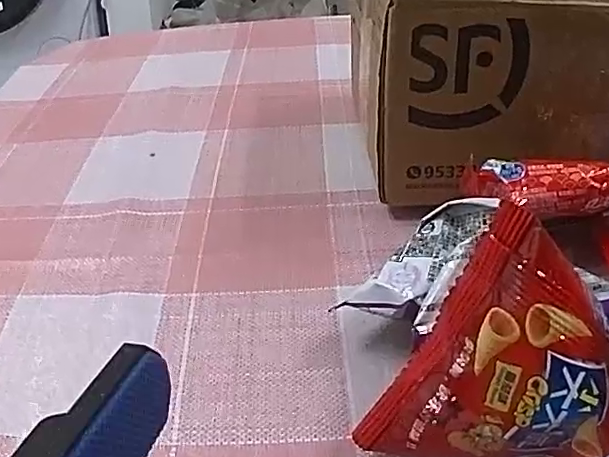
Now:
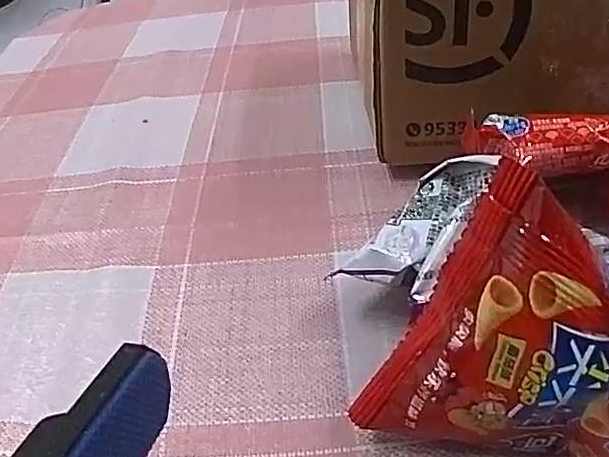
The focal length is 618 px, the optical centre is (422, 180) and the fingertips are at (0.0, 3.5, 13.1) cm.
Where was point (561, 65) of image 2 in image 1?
[556, 113]
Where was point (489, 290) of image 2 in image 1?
[488, 321]
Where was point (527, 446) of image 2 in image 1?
out of view
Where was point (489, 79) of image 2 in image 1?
[488, 125]
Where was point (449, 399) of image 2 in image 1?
[449, 422]
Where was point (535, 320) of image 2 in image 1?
[531, 349]
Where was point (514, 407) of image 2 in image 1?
[509, 429]
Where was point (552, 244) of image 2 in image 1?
[547, 279]
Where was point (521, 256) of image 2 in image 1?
[519, 290]
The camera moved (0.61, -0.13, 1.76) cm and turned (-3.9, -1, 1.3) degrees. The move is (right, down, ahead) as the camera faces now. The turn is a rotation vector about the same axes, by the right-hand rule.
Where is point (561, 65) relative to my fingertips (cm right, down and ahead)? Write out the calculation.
Same point in image 1: (556, 113)
Lens distortion: small
With the camera's turn undone = (556, 113) rotated by (3.9, 1, -1.3) degrees = (567, 67)
Shift in x = 567 - 561 = 6 px, too small to triangulate
Depth by eye: about 34.3 cm
Right of the camera: about 8.0 cm
Down from the camera: about -6.6 cm
From the fingertips = (right, down, depth) - fingertips = (8.0, -6.6, 34.3) - (0.0, 3.5, 13.1) = (8.0, -10.1, 21.2) cm
Between the fingers? no
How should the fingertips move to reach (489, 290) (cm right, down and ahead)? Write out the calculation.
Same point in image 1: (488, 321)
Lens distortion: too large to triangulate
Depth by eye: about 18.9 cm
Right of the camera = (x - centre x) * depth / focal length = (489 - 422) * 18.9 / 618 = 2.0 cm
Down from the camera = (y - centre y) * depth / focal length = (290 - 180) * 18.9 / 618 = 3.4 cm
From the fingertips = (right, down, depth) - fingertips = (2.0, 3.4, 18.9) - (0.0, 3.5, 13.1) = (2.0, -0.1, 5.8) cm
Between the fingers? no
